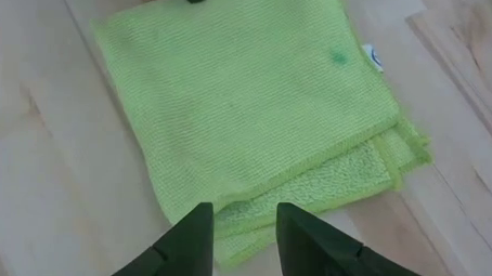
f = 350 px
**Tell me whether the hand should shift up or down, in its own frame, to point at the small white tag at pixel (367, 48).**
Up

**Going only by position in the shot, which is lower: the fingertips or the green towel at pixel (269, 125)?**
The fingertips

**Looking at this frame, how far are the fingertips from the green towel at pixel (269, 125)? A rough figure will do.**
10 centimetres

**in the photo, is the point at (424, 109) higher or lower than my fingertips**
Higher

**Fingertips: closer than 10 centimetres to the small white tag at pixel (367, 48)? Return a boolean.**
False

